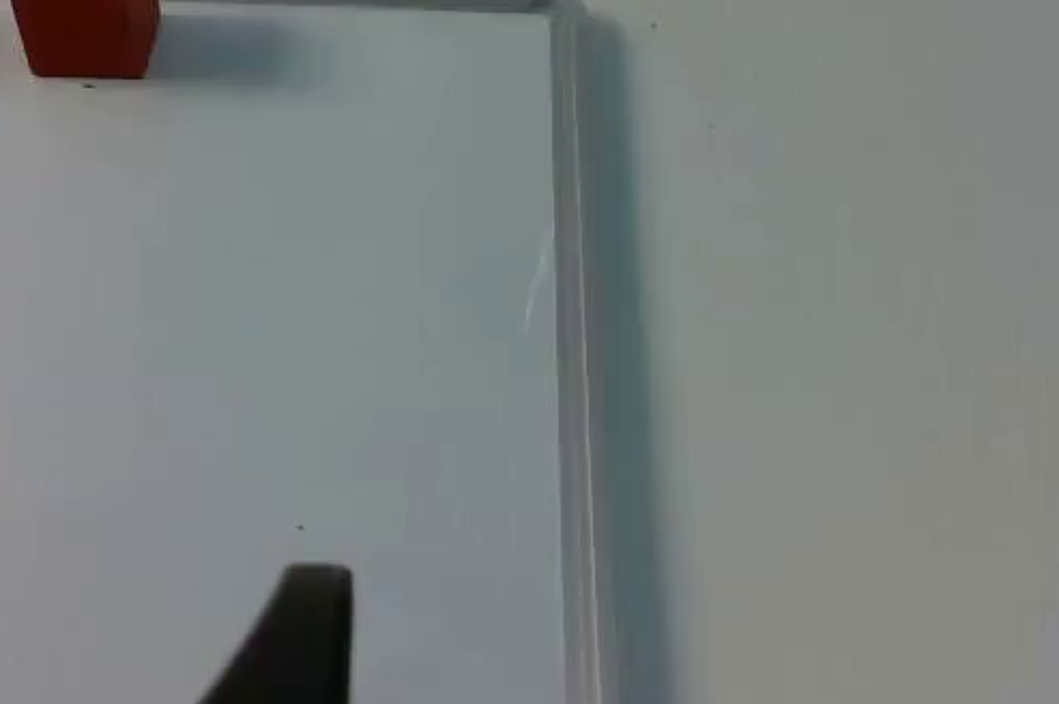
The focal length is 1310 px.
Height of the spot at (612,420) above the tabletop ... 0.0 cm
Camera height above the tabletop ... 36.9 cm
